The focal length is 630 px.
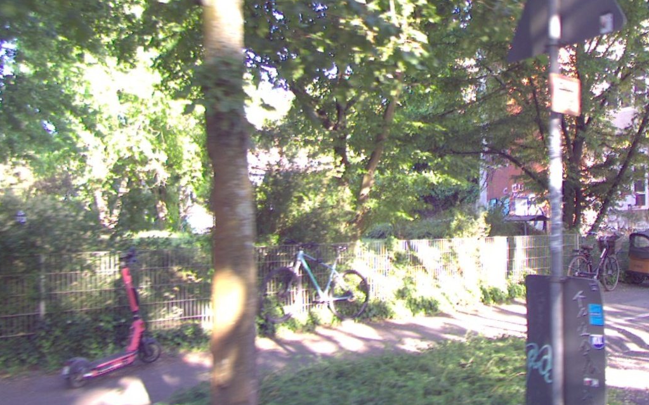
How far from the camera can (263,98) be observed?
3174 mm

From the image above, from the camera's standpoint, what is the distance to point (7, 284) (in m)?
6.70

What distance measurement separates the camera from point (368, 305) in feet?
30.3

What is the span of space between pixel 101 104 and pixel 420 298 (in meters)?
22.7

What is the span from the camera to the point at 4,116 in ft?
37.1

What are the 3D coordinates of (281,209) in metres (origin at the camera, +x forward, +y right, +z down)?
(9.51, -0.63, 0.11)

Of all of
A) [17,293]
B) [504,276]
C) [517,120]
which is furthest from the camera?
[517,120]

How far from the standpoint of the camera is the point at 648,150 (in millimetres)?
17992

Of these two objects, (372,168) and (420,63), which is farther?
(372,168)

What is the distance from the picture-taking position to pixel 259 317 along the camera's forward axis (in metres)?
8.17

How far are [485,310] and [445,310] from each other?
2.24 ft

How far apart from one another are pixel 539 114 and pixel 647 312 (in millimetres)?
6138

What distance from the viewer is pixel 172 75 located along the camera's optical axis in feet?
49.9

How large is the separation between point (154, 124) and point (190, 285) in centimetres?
2666

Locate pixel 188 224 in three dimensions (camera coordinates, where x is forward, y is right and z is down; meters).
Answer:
(11.46, -2.44, 0.38)

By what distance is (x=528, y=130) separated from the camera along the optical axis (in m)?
17.2

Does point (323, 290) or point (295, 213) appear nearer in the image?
point (323, 290)

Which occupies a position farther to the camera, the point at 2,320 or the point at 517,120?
the point at 517,120

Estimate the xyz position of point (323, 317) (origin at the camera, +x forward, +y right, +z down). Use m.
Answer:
(8.72, -0.01, 1.54)

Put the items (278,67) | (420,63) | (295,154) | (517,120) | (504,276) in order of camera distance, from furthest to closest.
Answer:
(517,120) → (504,276) → (295,154) → (278,67) → (420,63)

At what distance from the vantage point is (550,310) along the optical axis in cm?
989

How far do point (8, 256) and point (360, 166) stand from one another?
267 inches

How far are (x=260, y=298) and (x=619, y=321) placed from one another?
5.35 metres
